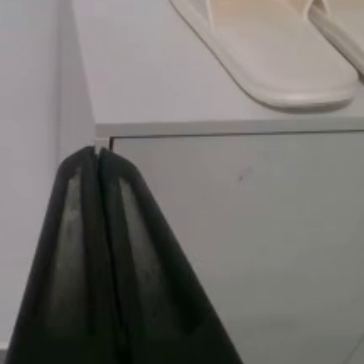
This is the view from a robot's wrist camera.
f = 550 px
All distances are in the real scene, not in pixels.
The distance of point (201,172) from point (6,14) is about 13.7 in.
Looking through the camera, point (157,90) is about 14.5 in away.
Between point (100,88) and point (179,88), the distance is 2.1 in.
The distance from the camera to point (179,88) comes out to 14.8 in.
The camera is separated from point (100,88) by 14.1 in.
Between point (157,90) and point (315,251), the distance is 7.9 in.
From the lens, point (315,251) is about 18.8 in away.
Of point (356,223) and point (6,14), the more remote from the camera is point (6,14).
